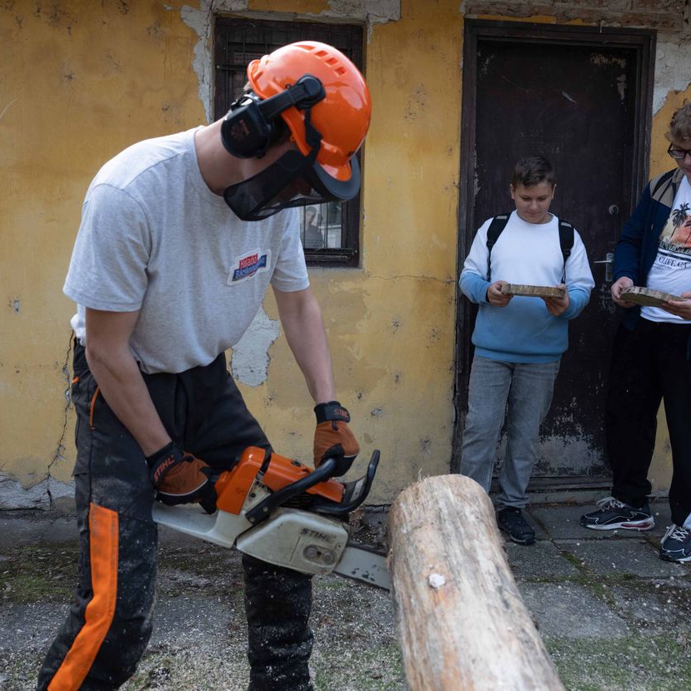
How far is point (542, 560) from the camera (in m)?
4.242
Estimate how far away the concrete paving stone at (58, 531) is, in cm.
451.2
